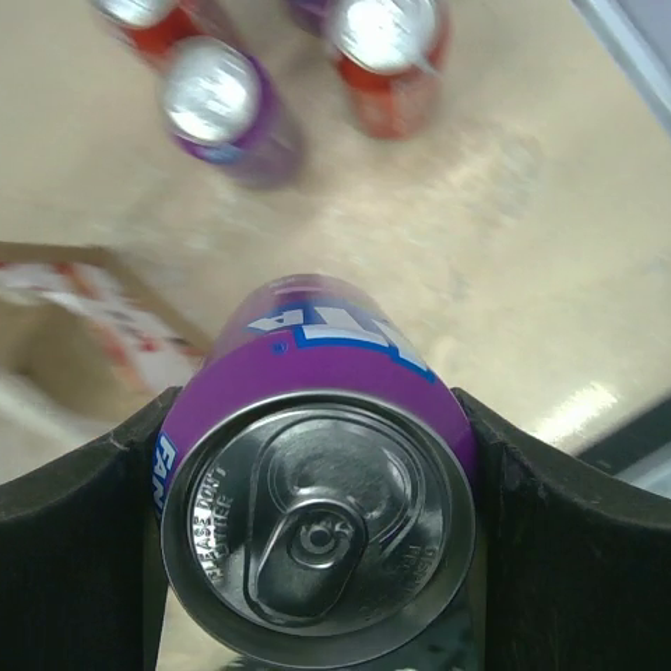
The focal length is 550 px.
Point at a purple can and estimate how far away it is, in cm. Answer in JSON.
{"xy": [225, 112], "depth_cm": 29.1}
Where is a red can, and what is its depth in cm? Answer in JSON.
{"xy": [151, 27], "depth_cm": 29.9}
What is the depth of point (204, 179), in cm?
41.3
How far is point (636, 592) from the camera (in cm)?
6.0
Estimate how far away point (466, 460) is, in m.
0.10
